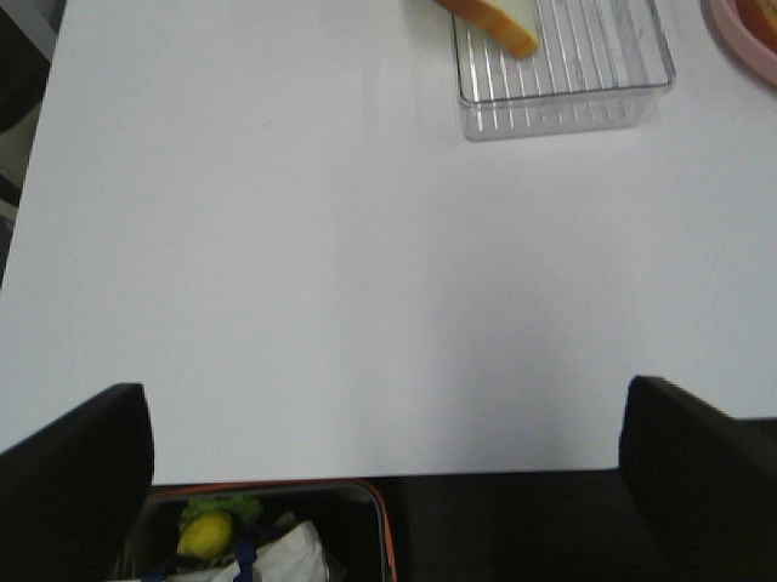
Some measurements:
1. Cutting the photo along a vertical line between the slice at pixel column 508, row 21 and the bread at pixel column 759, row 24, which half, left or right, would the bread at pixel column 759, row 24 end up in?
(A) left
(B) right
(B) right
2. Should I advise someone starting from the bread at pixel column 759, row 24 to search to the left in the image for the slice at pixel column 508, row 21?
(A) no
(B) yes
(B) yes
